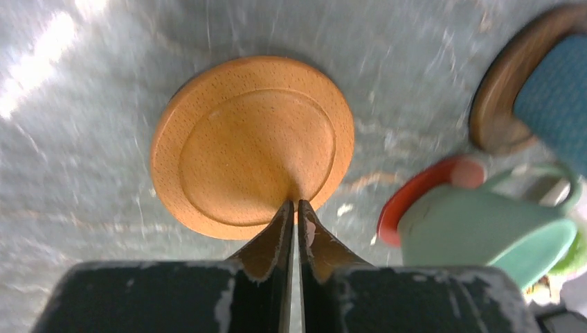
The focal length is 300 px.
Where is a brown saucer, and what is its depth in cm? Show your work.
Pixel: (253, 140)
Edges: (155, 188), (345, 101)
Size in the image = sqrt((345 - 155)^2 + (188 - 101)^2) = 209 px
True size ≈ 8.5 cm
Depth = focal length * true size / size in the image = 300 * 8.5 / 209 = 12.2 cm
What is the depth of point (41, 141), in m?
0.100
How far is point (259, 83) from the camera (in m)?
0.109
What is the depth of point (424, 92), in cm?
14.9
